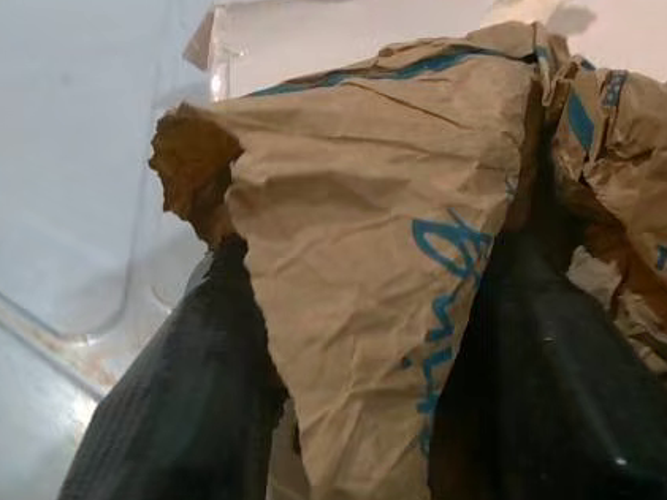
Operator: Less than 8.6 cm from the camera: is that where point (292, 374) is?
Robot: yes
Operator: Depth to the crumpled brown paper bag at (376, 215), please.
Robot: 7.3 cm
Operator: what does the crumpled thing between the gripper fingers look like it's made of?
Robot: brown paper
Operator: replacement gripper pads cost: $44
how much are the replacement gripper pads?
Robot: $44
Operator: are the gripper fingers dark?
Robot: yes, they are
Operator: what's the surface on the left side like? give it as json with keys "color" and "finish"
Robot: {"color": "light grey", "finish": "shiny"}
